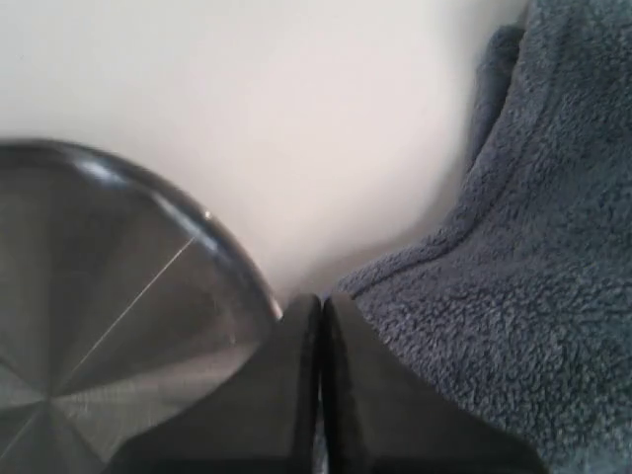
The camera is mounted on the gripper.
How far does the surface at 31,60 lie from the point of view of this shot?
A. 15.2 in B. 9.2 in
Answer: B
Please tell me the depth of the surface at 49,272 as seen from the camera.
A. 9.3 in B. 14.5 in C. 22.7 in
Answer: A
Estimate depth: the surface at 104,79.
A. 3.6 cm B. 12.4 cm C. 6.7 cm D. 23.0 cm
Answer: D
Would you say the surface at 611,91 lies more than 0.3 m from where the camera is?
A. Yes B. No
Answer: B
